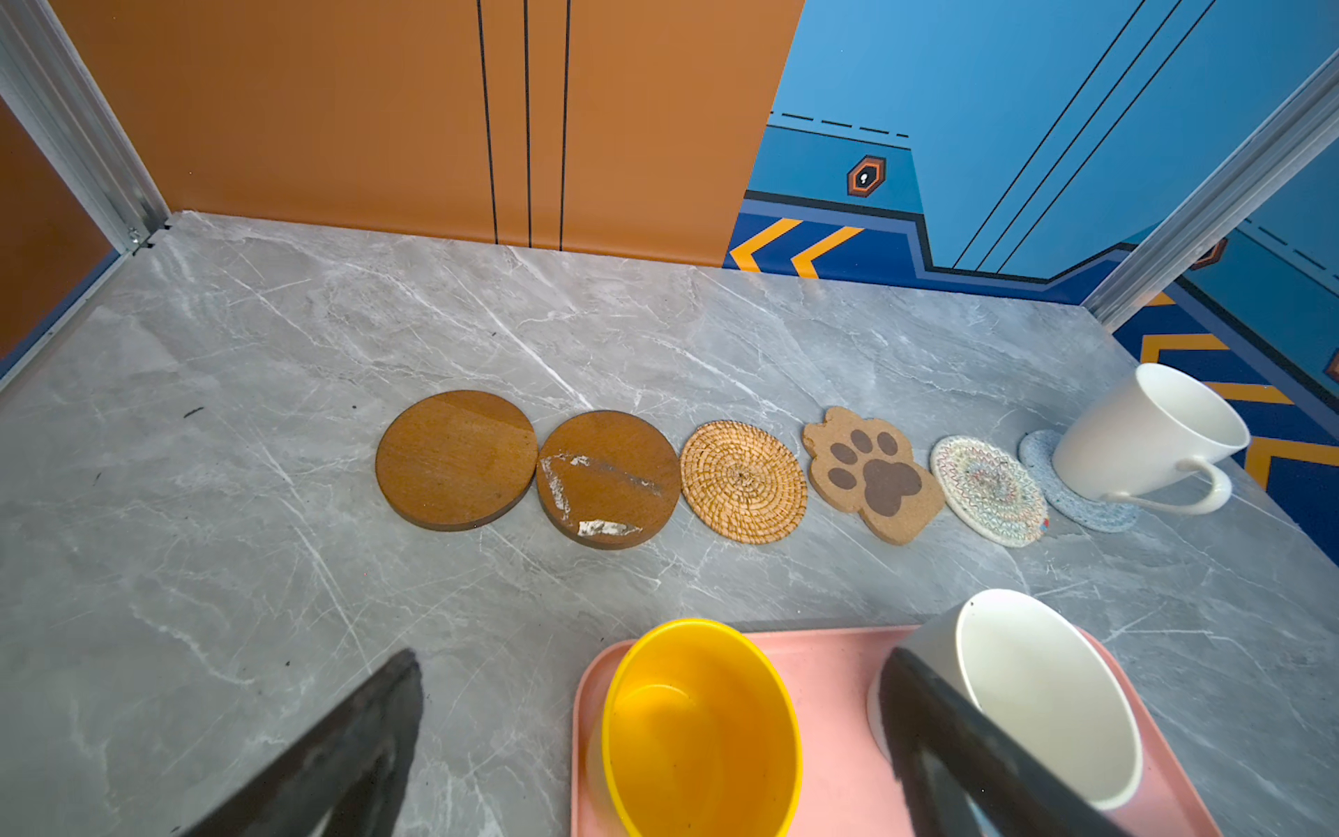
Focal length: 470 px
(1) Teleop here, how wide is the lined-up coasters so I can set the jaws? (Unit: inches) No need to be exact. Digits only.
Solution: 4
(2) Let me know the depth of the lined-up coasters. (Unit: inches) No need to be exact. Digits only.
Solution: 15
